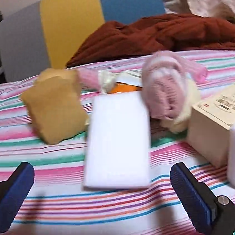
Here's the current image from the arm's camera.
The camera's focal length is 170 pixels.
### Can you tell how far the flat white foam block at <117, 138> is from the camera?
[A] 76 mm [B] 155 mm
[B] 155 mm

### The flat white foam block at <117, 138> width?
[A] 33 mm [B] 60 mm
[B] 60 mm

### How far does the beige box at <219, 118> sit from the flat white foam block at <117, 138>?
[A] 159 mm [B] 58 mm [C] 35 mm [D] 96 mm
[D] 96 mm

